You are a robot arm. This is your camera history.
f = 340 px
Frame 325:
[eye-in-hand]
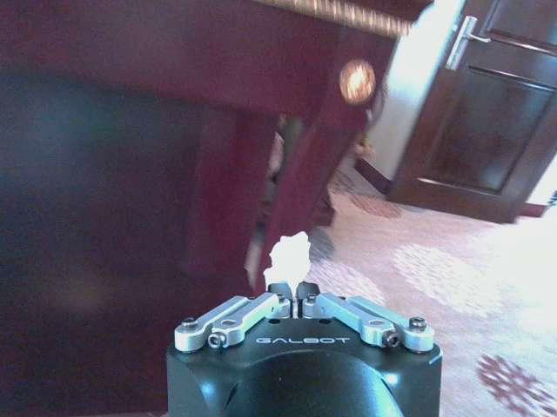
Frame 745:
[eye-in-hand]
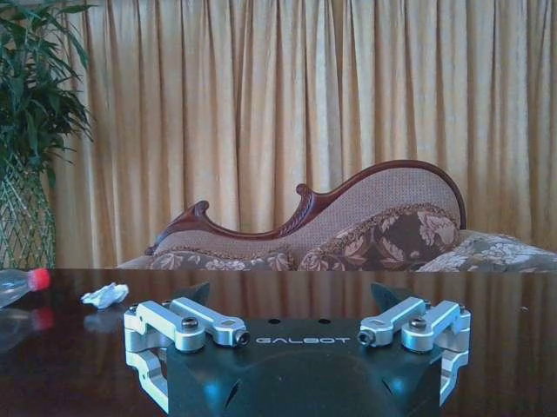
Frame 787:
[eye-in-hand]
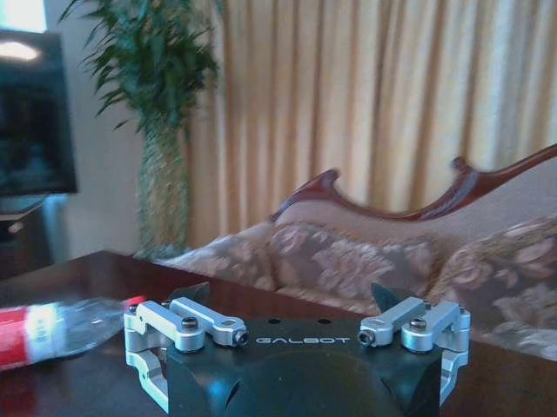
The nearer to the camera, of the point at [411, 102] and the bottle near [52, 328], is the bottle near [52, 328].
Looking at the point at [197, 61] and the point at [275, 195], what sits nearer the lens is the point at [197, 61].
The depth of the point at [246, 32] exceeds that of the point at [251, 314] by 1.87m.
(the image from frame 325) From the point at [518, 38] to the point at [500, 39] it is 0.09m.
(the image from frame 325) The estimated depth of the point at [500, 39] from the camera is 1.50m.
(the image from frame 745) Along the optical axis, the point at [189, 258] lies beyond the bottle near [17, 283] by 1.15m.
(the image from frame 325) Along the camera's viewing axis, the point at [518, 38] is 1.52m out.
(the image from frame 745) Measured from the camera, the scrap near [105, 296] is 0.48m away.
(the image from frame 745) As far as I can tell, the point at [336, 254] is 1.53m from the camera.
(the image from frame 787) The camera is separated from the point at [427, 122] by 1.93m.
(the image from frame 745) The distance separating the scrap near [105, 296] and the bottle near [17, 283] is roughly 0.14m.
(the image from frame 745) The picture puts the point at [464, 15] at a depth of 2.15m.
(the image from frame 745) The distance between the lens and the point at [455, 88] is 2.18m.
